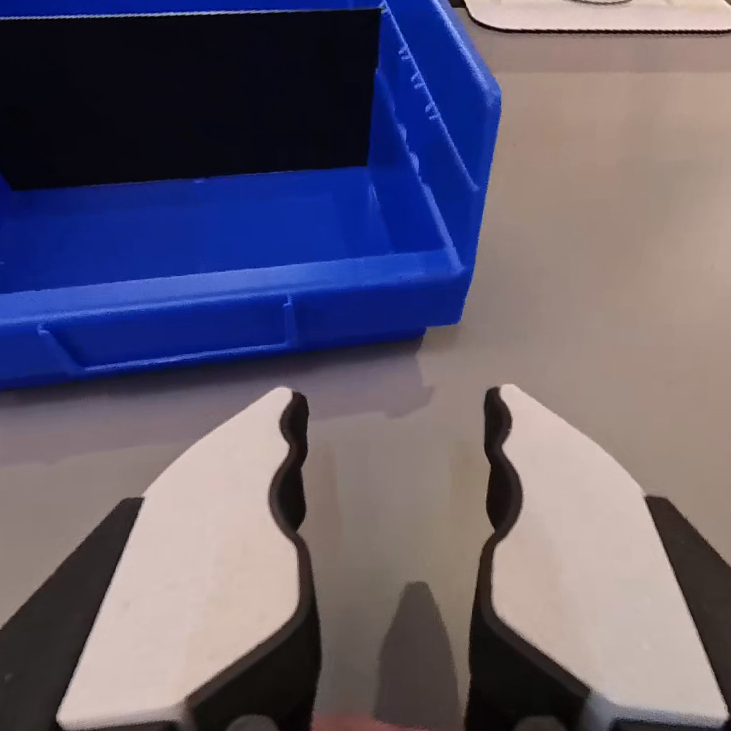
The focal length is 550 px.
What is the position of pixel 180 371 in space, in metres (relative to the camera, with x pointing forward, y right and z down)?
(0.232, -0.075, 0.004)

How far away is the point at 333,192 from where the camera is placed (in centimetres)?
31.1

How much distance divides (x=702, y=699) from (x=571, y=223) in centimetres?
27.6

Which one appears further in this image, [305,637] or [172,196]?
[172,196]

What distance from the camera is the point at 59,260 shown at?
274mm

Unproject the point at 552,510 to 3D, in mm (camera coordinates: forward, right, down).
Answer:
(84, 30, 24)

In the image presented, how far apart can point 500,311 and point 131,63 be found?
197mm

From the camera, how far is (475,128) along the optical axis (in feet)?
0.58

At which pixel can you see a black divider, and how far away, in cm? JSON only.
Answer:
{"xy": [145, 98], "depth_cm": 28.2}

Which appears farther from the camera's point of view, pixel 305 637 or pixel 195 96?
pixel 195 96

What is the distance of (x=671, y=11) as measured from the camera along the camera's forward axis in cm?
47.6

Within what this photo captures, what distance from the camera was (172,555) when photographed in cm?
8.0

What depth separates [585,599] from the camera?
6.8 centimetres

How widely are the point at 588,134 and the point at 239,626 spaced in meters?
0.37

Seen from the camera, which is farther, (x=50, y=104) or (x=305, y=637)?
(x=50, y=104)

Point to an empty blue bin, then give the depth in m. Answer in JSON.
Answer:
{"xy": [145, 318], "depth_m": 0.186}

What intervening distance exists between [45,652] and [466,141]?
6.83 inches

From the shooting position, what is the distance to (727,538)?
0.588ft

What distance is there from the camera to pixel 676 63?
425 millimetres
